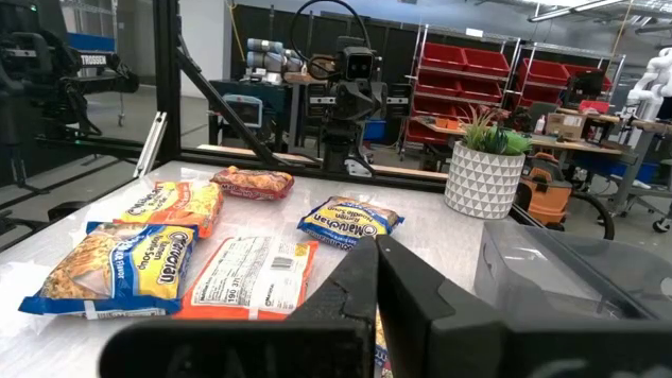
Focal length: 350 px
What margin of depth does the point at <222, 149> have over the point at <35, 267>? [centimeters]
=> 51.6
The point at <472, 68> is how far from the camera? [centimeters]
=> 414.6
How far does the point at <256, 190> lie from the point of view of this shot? [centimeters]
=> 58.3
For the point at <341, 277> and the point at <11, 186>, whose distance to the camera is larger?
=> point at <11, 186>
Find the depth of the point at <63, 182>. [centimeters]
=> 253.1
Estimate the distance that separates the point at <472, 68> and the point at <341, 277>. [centimeters]
=> 464.0
